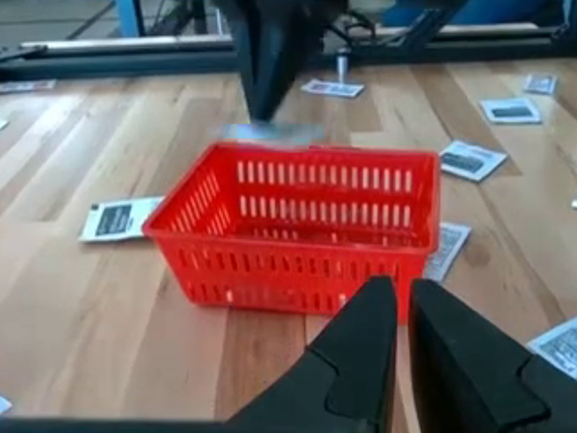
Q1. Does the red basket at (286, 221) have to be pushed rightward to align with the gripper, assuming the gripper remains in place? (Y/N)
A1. Y.

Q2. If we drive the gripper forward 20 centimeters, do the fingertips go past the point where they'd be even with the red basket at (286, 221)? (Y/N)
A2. N.

